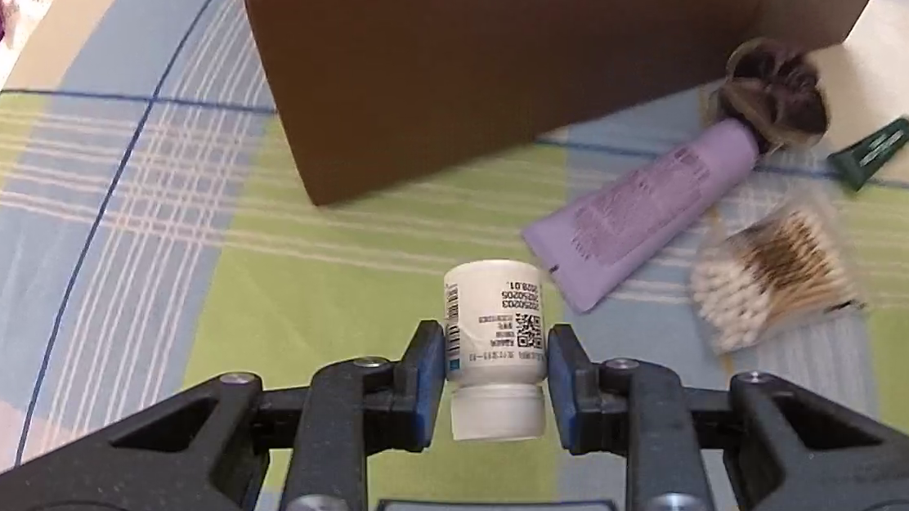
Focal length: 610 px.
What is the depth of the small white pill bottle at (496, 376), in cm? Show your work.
Real span ≈ 4.6 cm
Opposite edges: (492, 259), (499, 441)
Apparent span = √((499 - 492)² + (441 - 259)²) = 182 px
Distance = focal length · real span / apparent span = 610 · 4.6 / 182 = 15.4 cm
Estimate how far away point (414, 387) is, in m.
0.104
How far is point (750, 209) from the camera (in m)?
0.274
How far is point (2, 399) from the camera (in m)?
0.189
